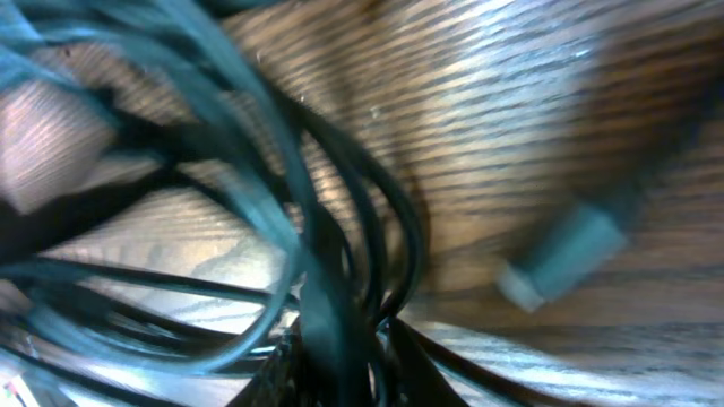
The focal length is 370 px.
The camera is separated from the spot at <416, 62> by 3.0 inches.
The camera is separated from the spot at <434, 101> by 3.1 inches.
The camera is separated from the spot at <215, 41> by 4.2 inches.
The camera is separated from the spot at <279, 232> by 4.8 inches.
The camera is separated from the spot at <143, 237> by 7.4 inches.
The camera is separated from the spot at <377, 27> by 3.1 inches.
